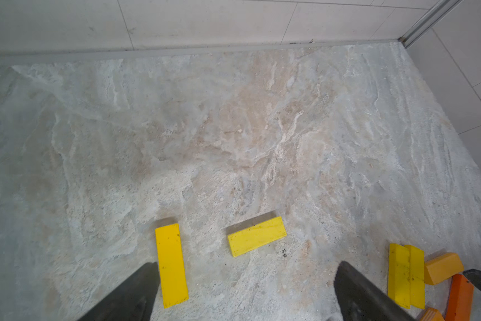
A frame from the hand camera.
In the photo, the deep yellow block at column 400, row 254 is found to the right of the gripper.
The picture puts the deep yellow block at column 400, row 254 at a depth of thirty-three centimetres.
